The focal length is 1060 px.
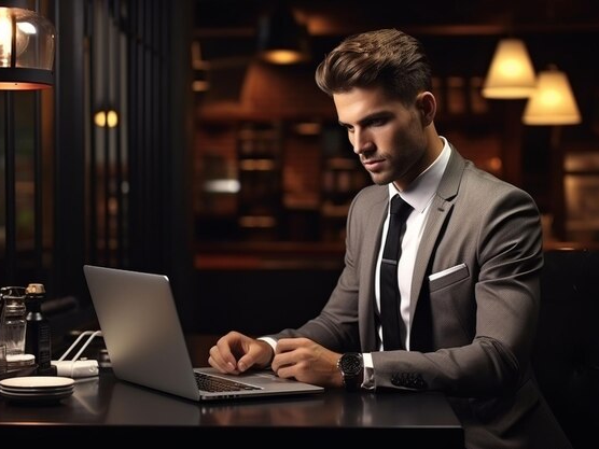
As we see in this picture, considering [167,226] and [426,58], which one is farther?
[167,226]

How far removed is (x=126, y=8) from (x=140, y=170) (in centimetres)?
74

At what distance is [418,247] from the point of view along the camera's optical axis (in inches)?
95.3

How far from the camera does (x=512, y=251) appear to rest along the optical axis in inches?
90.2

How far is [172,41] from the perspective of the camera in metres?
5.68

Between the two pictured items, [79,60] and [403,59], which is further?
[79,60]

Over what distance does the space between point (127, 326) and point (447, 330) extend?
0.71 metres

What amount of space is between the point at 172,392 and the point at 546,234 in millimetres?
8839

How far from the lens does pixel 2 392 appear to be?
2.03 meters

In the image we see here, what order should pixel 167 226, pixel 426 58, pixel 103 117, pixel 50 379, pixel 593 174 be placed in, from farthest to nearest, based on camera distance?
pixel 593 174 → pixel 167 226 → pixel 103 117 → pixel 426 58 → pixel 50 379

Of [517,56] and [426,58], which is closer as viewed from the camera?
[426,58]

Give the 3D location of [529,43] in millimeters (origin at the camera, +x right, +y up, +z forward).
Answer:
(2454, 1932, 11299)

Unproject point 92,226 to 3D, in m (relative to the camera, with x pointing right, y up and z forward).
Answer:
(-0.79, -0.01, 4.02)

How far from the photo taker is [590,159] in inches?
469

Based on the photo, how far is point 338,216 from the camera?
12.4 metres

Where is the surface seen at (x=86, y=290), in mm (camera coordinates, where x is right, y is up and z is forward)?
(-772, -239, 3826)

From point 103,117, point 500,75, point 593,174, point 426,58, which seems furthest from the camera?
point 593,174

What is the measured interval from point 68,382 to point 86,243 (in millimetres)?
2434

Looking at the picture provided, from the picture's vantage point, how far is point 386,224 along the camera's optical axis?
2.62m

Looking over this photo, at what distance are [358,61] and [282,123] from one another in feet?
34.0

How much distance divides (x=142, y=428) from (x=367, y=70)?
3.10 feet

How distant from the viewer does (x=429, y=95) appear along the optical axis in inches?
95.7

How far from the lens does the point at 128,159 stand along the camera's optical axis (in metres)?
4.75
